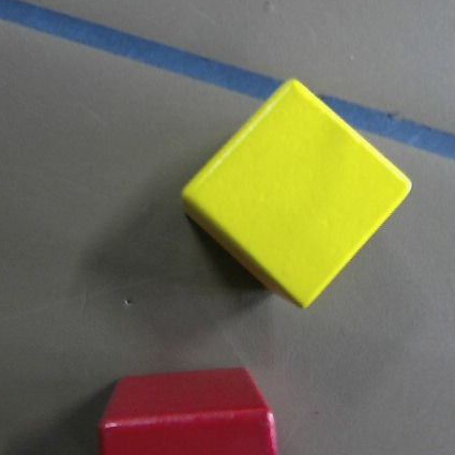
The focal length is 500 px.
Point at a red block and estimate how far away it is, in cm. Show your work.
Location: (192, 412)
Edge pixels: (105, 411), (270, 411)
Size in pixels = 270 - 105 = 165 px
True size ≈ 4.7 cm
Distance = focal length × true size / size in pixels = 500 × 4.7 / 165 = 14.2 cm
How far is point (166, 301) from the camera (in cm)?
18.8
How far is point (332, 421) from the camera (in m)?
0.184
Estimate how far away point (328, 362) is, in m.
0.186
